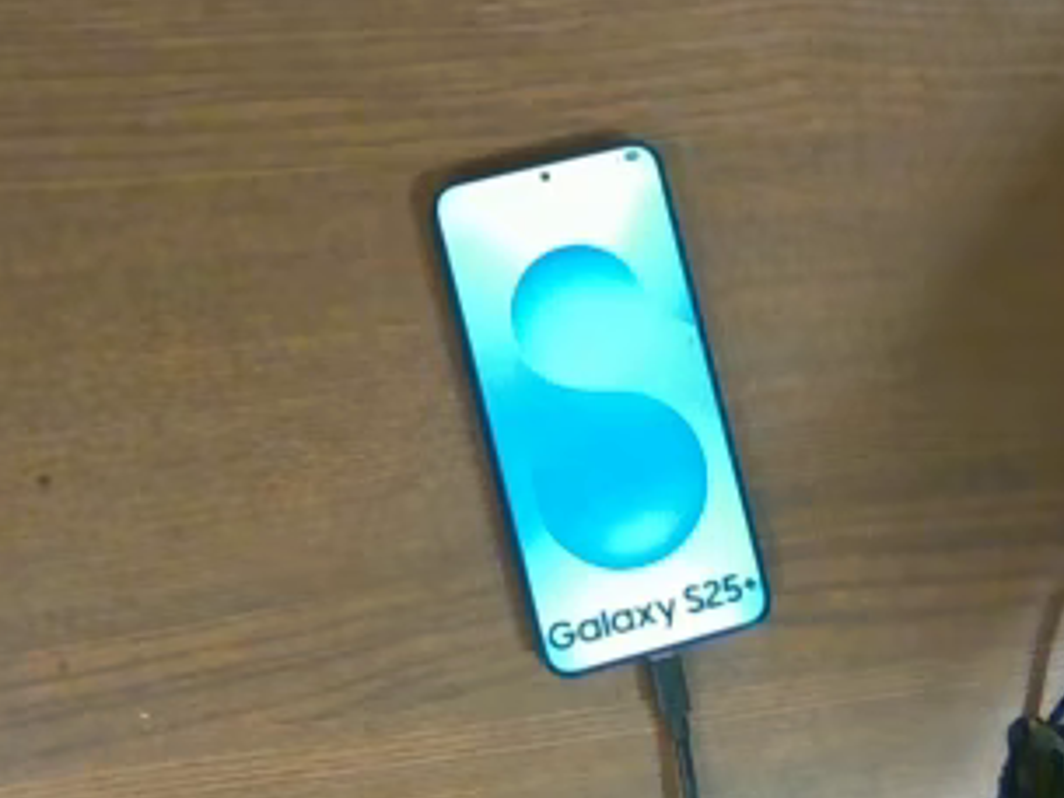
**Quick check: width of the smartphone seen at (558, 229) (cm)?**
7.5 centimeters

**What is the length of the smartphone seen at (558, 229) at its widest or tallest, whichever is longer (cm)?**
15.7 centimeters

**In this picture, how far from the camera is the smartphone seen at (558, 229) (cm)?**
35.8 centimeters

